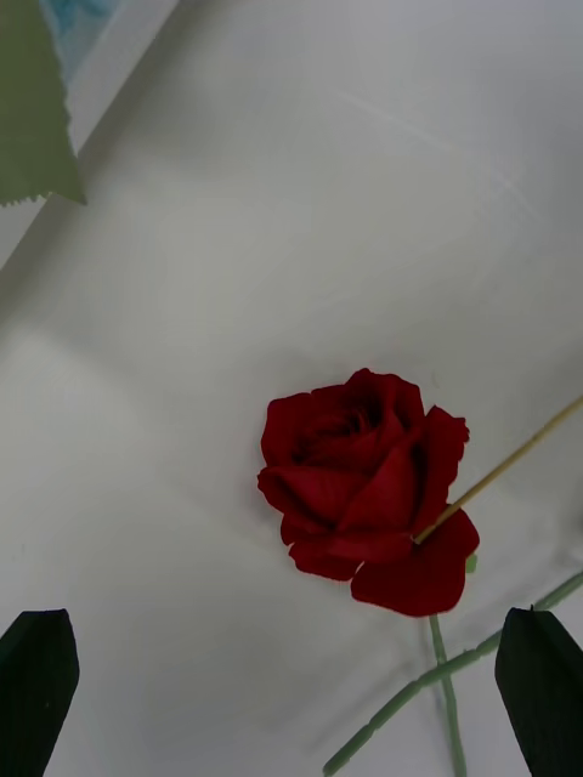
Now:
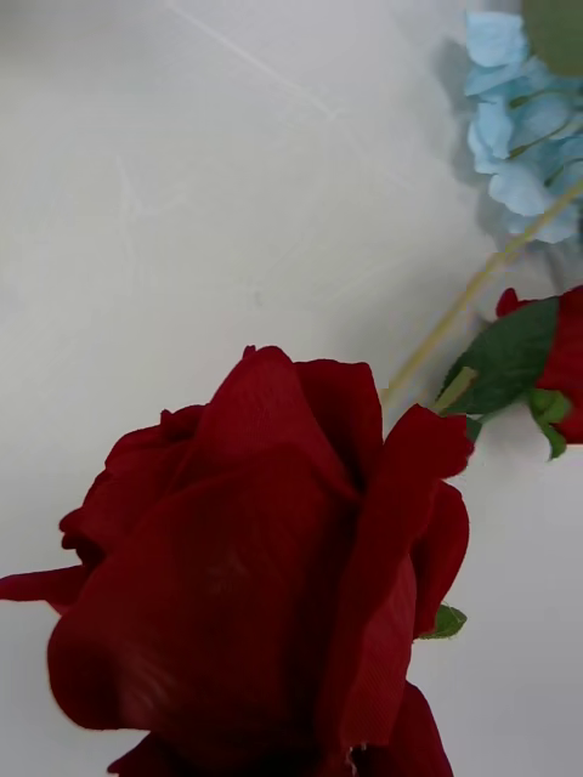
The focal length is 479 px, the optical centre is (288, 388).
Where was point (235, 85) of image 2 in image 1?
[407, 164]
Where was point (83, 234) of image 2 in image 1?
[258, 332]
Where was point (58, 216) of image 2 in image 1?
[234, 316]
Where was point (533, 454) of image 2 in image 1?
out of view
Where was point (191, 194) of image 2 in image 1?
[364, 281]
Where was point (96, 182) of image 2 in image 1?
[270, 278]
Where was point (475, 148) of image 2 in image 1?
out of view
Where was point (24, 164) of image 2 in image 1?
[202, 268]
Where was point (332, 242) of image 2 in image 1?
[509, 315]
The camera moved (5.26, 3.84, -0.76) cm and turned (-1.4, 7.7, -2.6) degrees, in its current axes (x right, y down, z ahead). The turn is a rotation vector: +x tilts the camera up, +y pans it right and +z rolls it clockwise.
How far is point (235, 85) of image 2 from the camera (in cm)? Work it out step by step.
Match in image 1: (407, 164)
Lens distortion: small
Without the rotation = (407, 164) rotated by (1.4, -7.7, 2.6) degrees = (352, 160)
Disparity in x = 352 − 235 = 117 px
Pixels from centre = 352 − 288 = 64 px
Depth = (focal length × move right − pixels from centre × move ahead) ÷ disparity = (479 × 5.26 − 64 × (-0.76)) ÷ 117 = (2519.54 − (-48.64)) ÷ 117 = 2568.18 ÷ 117 = 22.0 cm
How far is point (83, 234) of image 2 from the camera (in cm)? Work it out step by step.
Match in image 1: (258, 332)
Lens distortion: small
Without the rotation = (258, 332) rotated by (1.4, -7.7, 2.6) degrees = (195, 316)
Disparity in x = 195 − 83 = 112 px
Pixels from centre = 195 − 288 = -93 px
Depth = (focal length × move right − pixels from centre × move ahead) ÷ disparity = (479 × 5.26 − (-93) × (-0.76)) ÷ 112 = (2519.54 − 70.68) ÷ 112 = 2448.86 ÷ 112 = 21.9 cm
